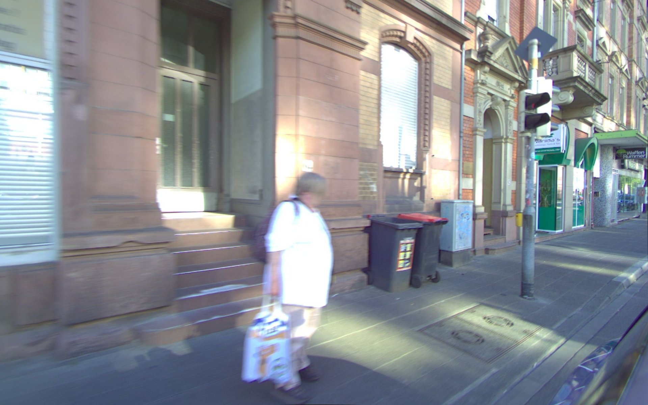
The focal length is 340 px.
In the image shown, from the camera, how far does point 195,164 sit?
556 centimetres

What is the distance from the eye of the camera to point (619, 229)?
13186mm

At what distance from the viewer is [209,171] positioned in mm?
5708

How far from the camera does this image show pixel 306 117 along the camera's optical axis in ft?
14.5

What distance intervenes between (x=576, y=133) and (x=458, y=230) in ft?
30.0

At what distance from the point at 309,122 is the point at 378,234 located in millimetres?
1912

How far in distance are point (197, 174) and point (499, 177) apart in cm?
763

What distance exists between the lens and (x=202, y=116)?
5600 mm

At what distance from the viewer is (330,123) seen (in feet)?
15.3

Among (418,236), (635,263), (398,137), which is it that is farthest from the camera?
(635,263)

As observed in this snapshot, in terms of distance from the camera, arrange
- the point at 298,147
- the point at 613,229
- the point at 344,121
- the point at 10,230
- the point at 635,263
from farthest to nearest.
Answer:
1. the point at 613,229
2. the point at 635,263
3. the point at 344,121
4. the point at 298,147
5. the point at 10,230

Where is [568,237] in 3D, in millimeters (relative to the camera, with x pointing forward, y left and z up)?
(10737, -7978, -1192)

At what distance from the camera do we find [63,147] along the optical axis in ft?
9.28

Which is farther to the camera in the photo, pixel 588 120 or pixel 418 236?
pixel 588 120

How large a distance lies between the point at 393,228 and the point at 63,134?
3921 mm

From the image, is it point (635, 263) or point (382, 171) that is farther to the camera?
point (635, 263)

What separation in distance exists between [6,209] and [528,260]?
831 centimetres

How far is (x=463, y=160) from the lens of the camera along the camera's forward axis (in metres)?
7.50

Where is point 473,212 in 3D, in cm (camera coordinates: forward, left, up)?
(776, -355, -31)

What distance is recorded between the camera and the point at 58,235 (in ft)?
9.26

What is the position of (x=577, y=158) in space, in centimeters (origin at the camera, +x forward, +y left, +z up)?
(1227, -944, 142)

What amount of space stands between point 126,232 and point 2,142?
1210 mm

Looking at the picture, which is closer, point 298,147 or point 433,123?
point 298,147
